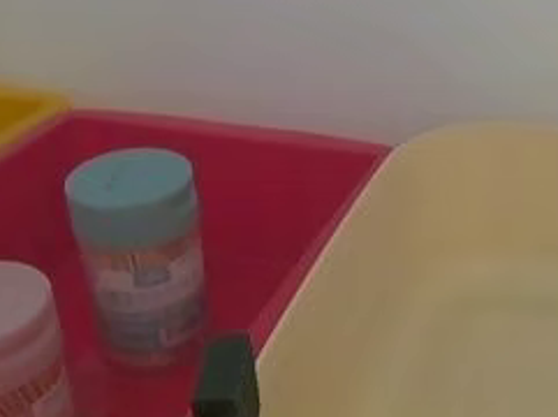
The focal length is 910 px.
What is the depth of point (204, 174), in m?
0.437
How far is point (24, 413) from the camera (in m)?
0.281
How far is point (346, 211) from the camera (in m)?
0.358
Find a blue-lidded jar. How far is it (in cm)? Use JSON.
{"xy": [133, 198], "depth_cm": 34.4}
